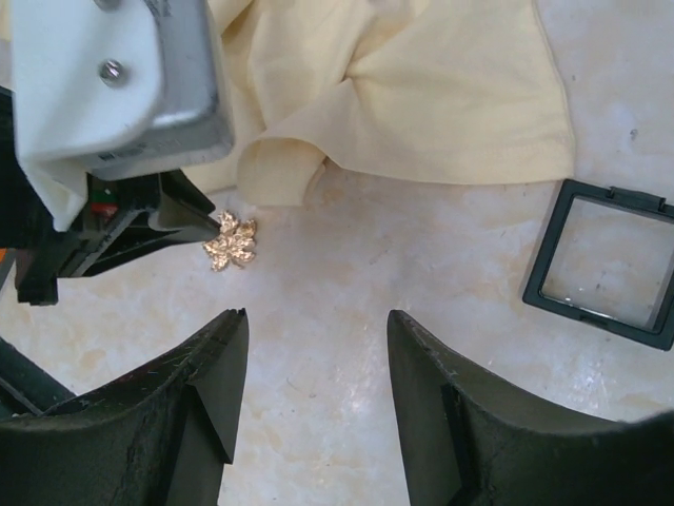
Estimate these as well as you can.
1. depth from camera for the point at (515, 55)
25.9cm
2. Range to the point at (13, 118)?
14.6cm
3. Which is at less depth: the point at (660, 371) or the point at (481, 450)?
the point at (481, 450)
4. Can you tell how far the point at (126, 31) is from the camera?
9.9cm
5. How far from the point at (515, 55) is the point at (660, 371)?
18.3cm
